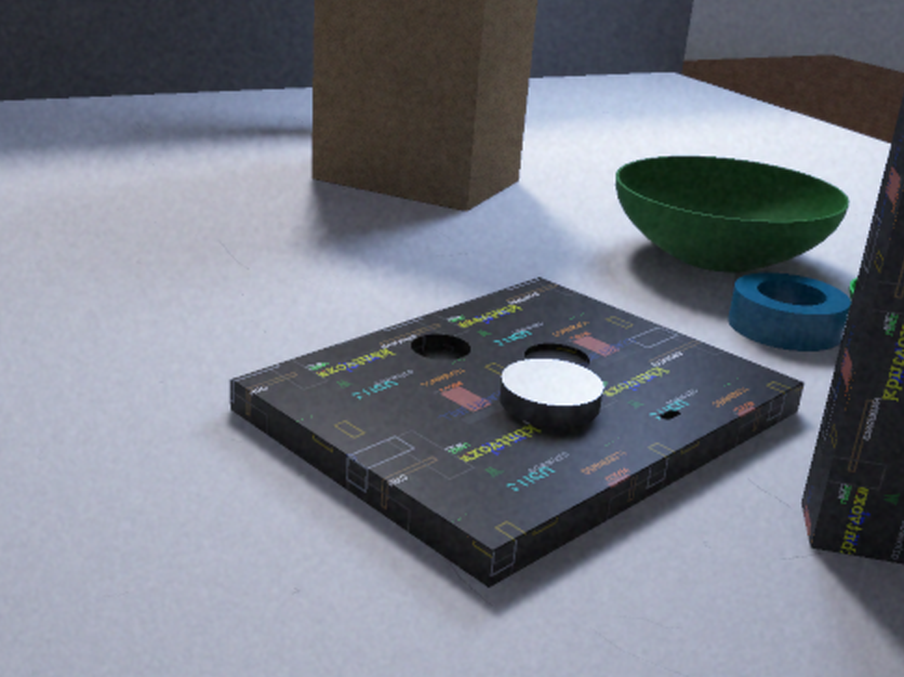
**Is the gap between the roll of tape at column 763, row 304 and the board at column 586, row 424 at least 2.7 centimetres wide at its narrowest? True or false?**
true

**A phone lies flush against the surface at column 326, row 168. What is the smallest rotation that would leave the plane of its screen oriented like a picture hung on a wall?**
0°

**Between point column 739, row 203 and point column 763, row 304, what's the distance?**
16.1 centimetres

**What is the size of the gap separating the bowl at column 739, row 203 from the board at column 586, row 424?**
7.7 centimetres

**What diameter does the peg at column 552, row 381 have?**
3.9 centimetres

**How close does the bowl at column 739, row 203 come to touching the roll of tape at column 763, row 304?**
1.6 centimetres

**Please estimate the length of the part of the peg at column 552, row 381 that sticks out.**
0.9 centimetres

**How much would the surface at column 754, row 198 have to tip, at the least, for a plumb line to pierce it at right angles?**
51°

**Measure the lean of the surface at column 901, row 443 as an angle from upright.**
0°

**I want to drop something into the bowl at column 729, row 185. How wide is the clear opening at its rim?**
12.1 centimetres

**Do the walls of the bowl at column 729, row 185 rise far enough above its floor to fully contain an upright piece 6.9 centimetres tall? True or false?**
false

